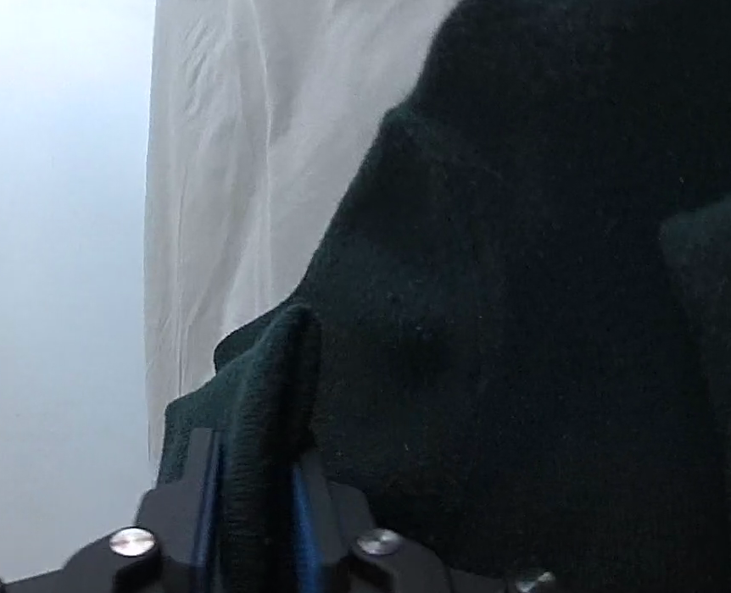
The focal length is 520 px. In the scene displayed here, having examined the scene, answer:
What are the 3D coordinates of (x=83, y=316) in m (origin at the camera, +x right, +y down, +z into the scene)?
(-0.659, 0.046, 1.109)

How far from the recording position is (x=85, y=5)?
4.263ft

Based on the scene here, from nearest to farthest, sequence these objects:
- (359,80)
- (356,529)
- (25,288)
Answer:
(356,529)
(359,80)
(25,288)

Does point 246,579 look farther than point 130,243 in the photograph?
No

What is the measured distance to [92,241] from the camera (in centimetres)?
115.7

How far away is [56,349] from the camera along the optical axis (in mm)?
1057

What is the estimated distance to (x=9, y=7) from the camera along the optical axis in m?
1.163

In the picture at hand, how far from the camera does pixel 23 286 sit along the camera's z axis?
1042mm

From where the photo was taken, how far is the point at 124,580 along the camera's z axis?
2.59 inches

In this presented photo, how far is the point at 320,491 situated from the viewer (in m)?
0.097

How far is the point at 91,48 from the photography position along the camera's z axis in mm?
1277

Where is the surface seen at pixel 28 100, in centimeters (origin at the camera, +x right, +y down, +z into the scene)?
(-88.6, -55.5, 113.9)

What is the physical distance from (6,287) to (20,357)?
0.174 meters

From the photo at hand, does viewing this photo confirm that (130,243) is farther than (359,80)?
Yes

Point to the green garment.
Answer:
[541,246]

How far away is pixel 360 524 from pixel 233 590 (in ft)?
0.103

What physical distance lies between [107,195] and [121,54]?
491 millimetres

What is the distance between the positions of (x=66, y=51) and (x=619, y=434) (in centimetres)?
163.4
